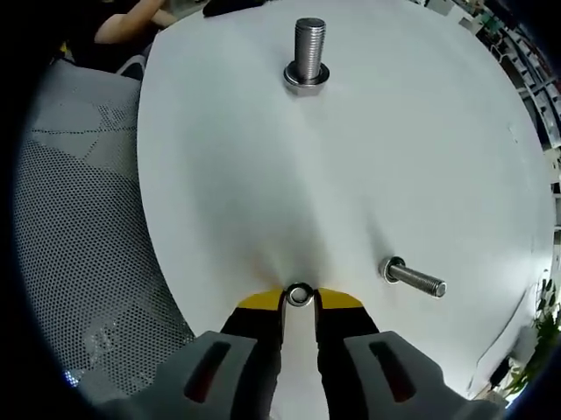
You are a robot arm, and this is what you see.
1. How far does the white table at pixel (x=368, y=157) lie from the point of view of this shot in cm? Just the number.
13.6
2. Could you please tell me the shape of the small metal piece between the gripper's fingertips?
It looks round, like a ring.
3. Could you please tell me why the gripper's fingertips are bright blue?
The gripper's fingertips are actually yellow, not bright blue.
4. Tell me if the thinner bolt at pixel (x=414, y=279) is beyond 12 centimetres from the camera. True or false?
False.
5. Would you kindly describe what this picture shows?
A gripper with yellow fingertips is at a small round metal piece over a white table, where a thick bolt stands upright and a thinner bolt lies on its side, with a grey perforated surface to the left.
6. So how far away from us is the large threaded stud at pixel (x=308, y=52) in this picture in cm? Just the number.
8.6
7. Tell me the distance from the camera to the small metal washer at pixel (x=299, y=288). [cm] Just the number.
12.6
